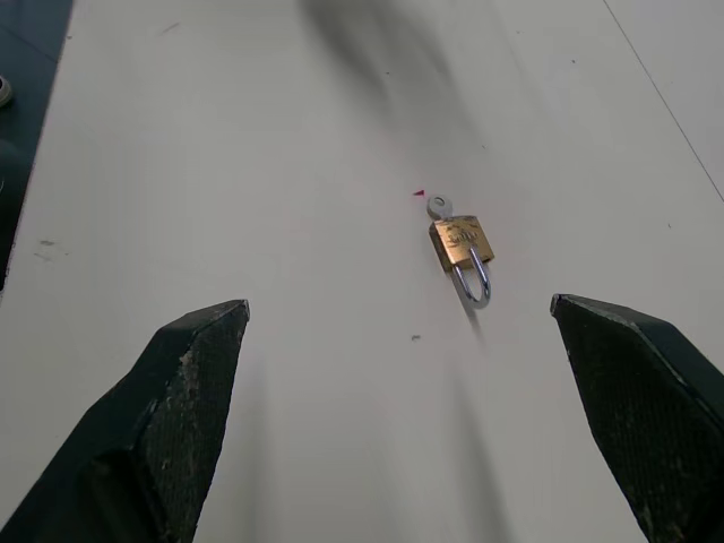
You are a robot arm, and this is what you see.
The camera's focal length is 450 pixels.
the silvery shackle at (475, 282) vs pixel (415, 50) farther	Pixel (415, 50)
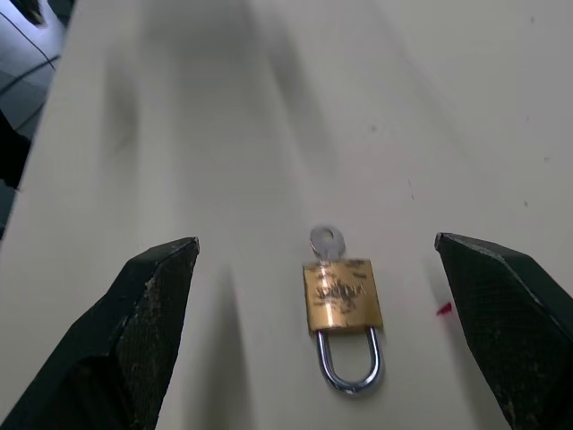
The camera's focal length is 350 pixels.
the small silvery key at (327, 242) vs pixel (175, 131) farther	Pixel (175, 131)
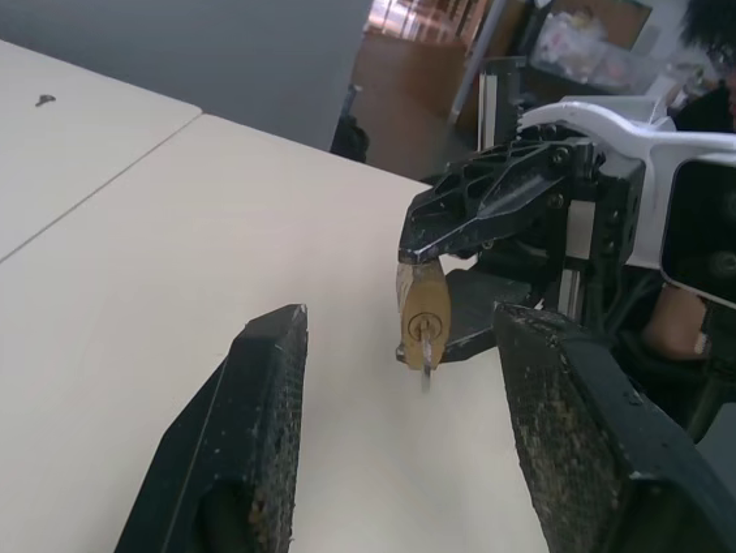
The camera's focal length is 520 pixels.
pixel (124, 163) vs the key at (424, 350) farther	Pixel (124, 163)
